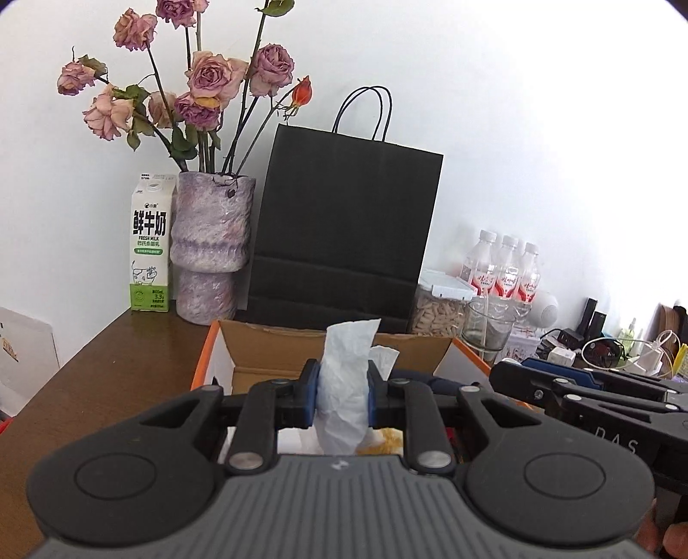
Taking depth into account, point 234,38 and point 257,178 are 295 mm apart.
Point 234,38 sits 446 mm from the camera.
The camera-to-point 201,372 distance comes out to 264 mm.
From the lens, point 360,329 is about 128 mm away.
